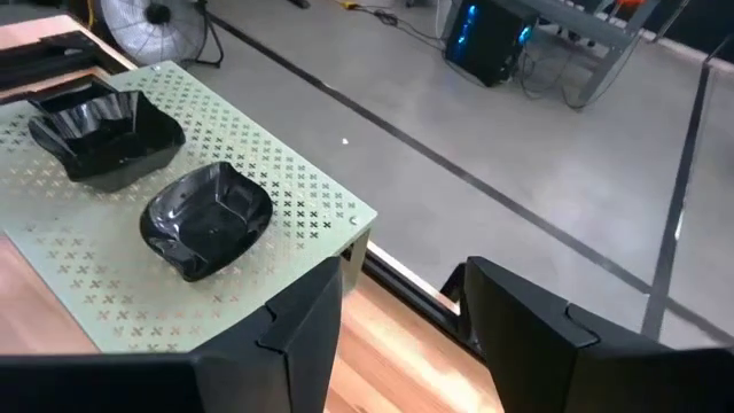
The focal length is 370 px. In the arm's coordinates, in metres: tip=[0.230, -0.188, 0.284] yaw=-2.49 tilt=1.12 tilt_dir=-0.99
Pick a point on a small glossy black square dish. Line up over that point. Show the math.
Small glossy black square dish: pixel (204, 218)
Spot straight below the gripper: below the picture
Error right in the picture ≈ -0.124 m
Error up in the picture ≈ 0.130 m
Picture right, in the arm's axes = (cos(yaw), sin(yaw)) = (cos(-2.49), sin(-2.49)) = (-0.795, -0.606)
Picture up, in the arm's axes = (-sin(yaw), cos(yaw)) = (0.606, -0.795)
Move = error right × picture right + error up × picture up = -0.124 × (-0.795, -0.606) + 0.130 × (0.606, -0.795) = (0.177, -0.028) m
Target = tip + move = (0.230, -0.188) + (0.177, -0.028) = (0.407, -0.216) m
Distance to move = √(0.177² + (-0.028)²) = 0.179 m
Already lined up (within 0.02 m)? 0.179 ≥ 0.02, so no
